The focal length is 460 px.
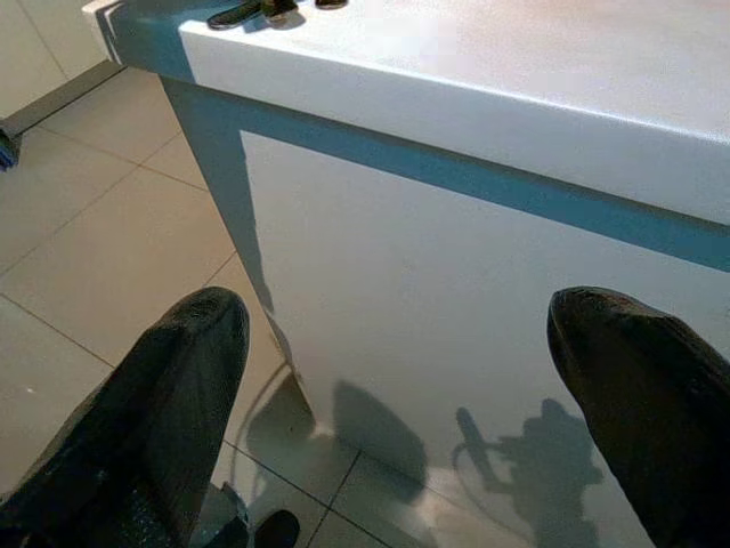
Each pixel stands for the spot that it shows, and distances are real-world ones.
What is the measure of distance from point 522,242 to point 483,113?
8.3 cm

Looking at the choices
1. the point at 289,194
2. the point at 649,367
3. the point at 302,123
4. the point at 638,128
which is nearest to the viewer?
the point at 649,367

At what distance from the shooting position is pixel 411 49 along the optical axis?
0.713 feet

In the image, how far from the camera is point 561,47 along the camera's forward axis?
8.12 inches

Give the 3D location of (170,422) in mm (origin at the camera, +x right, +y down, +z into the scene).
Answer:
(-28, 22, 66)

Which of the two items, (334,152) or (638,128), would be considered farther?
(334,152)

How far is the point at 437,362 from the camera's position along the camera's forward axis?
0.412m

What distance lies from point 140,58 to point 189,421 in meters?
0.297

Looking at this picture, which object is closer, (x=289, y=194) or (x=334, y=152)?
(x=334, y=152)

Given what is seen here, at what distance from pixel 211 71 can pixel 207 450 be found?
0.807 feet

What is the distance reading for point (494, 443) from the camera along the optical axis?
479 millimetres

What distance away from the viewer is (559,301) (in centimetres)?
9.8

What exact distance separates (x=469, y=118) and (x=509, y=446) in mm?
375

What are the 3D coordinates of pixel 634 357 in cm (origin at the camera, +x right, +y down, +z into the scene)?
(4.2, 1.4, 7.2)

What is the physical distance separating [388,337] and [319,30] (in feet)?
0.880

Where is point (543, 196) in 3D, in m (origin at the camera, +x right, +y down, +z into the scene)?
(0.085, -0.034, 0.221)

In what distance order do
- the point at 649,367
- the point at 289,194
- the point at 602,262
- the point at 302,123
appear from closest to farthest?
1. the point at 649,367
2. the point at 602,262
3. the point at 302,123
4. the point at 289,194

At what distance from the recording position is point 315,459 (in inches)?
32.53

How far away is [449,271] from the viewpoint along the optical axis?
0.303 metres

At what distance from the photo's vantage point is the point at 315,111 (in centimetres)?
24.3

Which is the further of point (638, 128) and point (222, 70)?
point (222, 70)

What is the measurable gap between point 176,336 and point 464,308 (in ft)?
0.890

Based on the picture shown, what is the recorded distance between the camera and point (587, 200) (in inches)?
8.23
